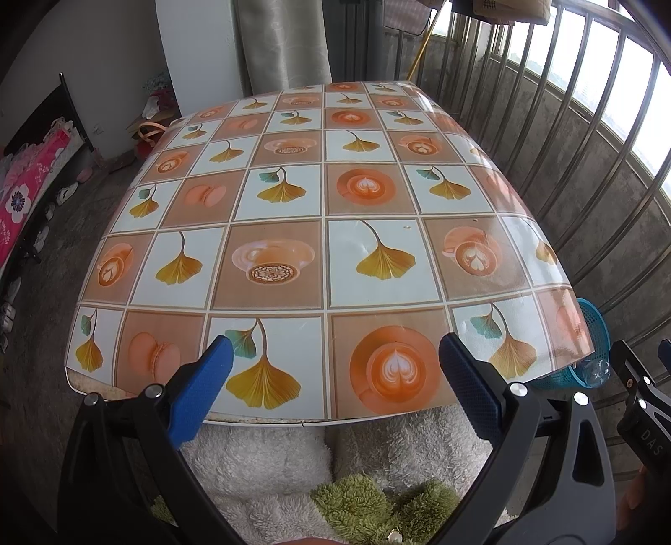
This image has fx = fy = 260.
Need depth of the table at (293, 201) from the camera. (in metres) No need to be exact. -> 0.26 metres
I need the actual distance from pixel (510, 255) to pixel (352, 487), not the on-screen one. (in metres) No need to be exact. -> 0.26 metres
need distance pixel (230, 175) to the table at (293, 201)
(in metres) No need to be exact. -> 0.11 metres
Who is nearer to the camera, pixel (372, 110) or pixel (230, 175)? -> pixel (230, 175)
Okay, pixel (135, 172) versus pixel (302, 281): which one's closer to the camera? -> pixel (302, 281)
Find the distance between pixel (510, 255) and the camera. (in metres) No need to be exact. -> 0.22 metres
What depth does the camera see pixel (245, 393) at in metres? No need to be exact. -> 0.15 metres
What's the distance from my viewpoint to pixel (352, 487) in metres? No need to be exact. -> 0.15 metres
